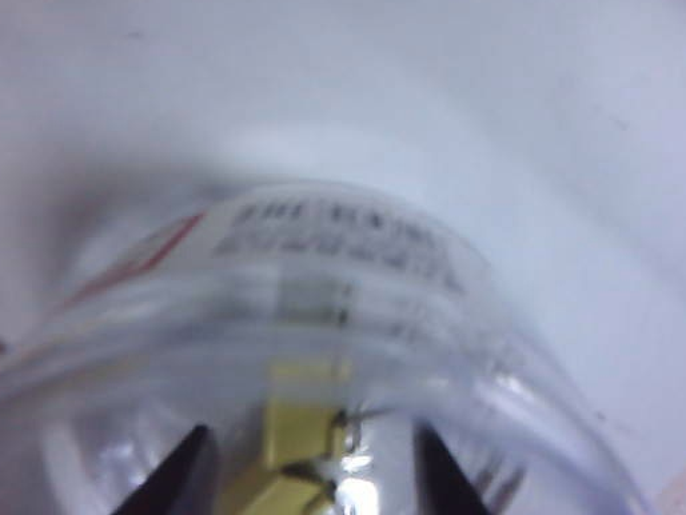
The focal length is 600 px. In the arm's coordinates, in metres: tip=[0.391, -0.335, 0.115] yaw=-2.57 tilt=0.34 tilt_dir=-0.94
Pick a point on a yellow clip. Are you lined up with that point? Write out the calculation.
Yellow clip: pixel (304, 435)
Where the gripper would land: (331, 362)
Error right in the image ≈ -0.005 m
Error up in the image ≈ -0.016 m
Image right, in the arm's axes = (cos(yaw), sin(yaw)) = (cos(-2.57), sin(-2.57)) = (-0.841, -0.541)
Image up, in the arm's axes = (-sin(yaw), cos(yaw)) = (0.541, -0.841)
Move = error right × image right + error up × image up = -0.005 × (-0.841, -0.541) + (-0.016) × (0.541, -0.841) = (-0.004, 0.016) m
Target = tip + move = (0.391, -0.335) + (-0.004, 0.016) = (0.387, -0.319) m
Length of the move = √((-0.004)² + 0.016²) = 0.016 m
Lined up (within 0.02 m)? 0.016 < 0.02, so yes
